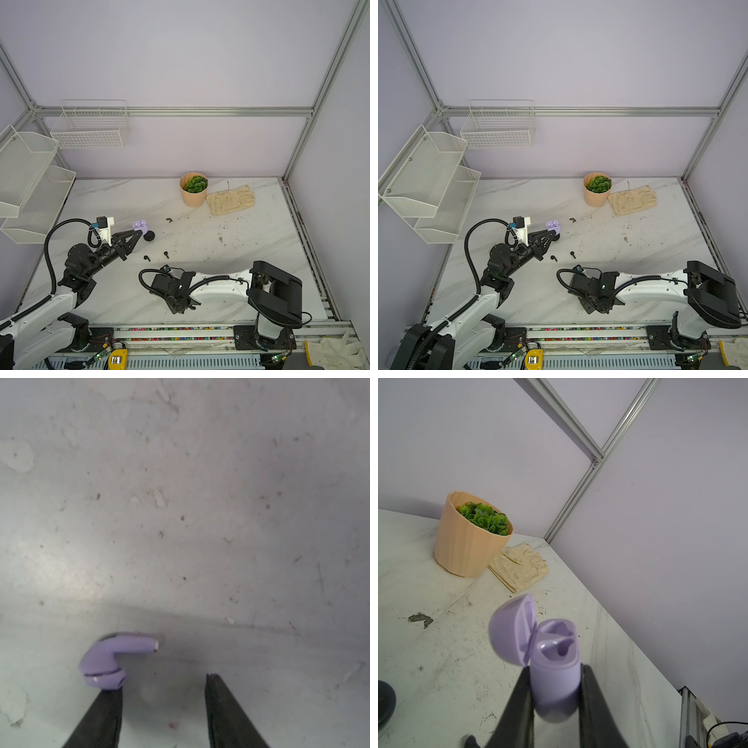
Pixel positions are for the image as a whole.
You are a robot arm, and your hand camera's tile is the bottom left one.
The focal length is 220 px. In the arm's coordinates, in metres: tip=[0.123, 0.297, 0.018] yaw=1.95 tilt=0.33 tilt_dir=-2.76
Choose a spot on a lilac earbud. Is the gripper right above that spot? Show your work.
Lilac earbud: pixel (106, 664)
Spot straight below the gripper: (160, 681)
Error right in the image ≈ -0.023 m
Error up in the image ≈ 0.010 m
Image right, in the arm's axes = (cos(yaw), sin(yaw)) = (cos(1.95), sin(1.95)) = (-0.370, 0.929)
Image up, in the arm's axes = (-sin(yaw), cos(yaw)) = (-0.929, -0.370)
Move = error right × image right + error up × image up = -0.023 × (-0.370, 0.929) + 0.010 × (-0.929, -0.370) = (-0.001, -0.025) m
Target = tip + move = (0.123, 0.297) + (-0.001, -0.025) = (0.122, 0.272) m
Length of the move = √((-0.001)² + (-0.025)²) = 0.025 m
Lined up (within 0.02 m)? 0.025 ≥ 0.02, so no
